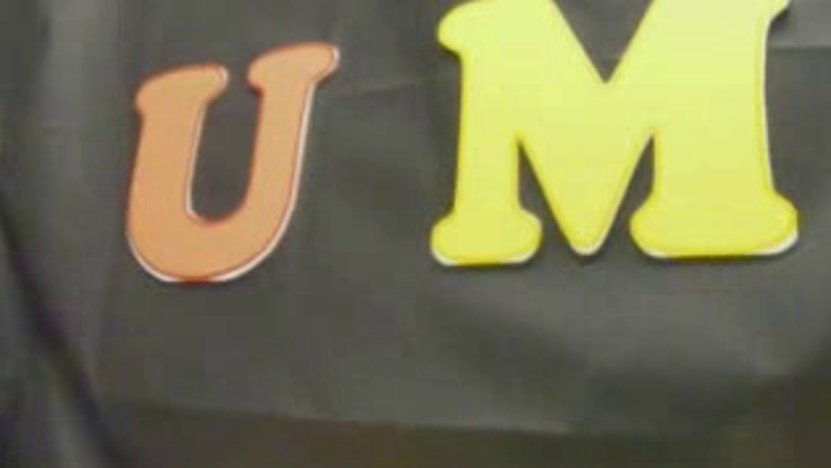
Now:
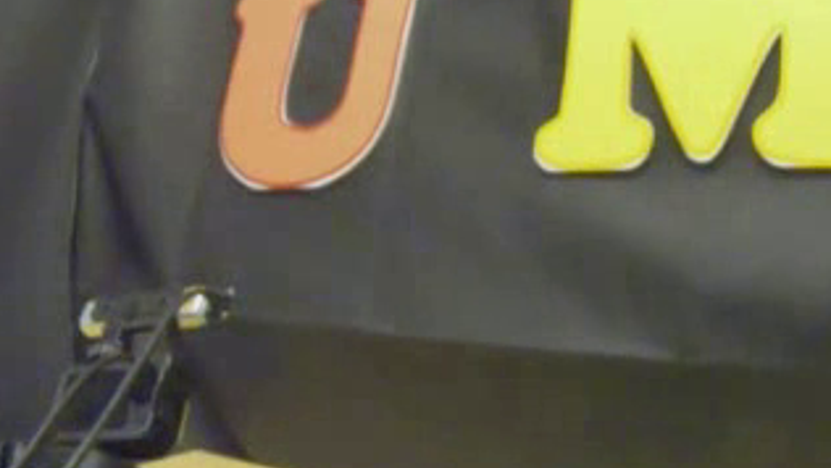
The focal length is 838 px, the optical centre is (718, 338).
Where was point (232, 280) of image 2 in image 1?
[149, 366]
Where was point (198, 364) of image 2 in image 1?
[122, 447]
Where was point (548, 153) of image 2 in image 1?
[444, 248]
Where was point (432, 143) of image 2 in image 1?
[334, 236]
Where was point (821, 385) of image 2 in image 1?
[701, 445]
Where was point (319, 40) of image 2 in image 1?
[220, 134]
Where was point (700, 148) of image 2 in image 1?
[584, 241]
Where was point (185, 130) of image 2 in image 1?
[93, 220]
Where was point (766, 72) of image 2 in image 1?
[641, 170]
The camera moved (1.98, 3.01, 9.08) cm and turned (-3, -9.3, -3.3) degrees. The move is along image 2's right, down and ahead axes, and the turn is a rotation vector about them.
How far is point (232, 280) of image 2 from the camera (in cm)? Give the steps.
Same point in image 1: (149, 366)
Lens distortion: too large to triangulate
Estimated depth ≈ 82.3 cm
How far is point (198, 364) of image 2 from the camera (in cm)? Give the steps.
Same point in image 1: (122, 447)
Lens distortion: too large to triangulate
Estimated depth ≈ 85.4 cm
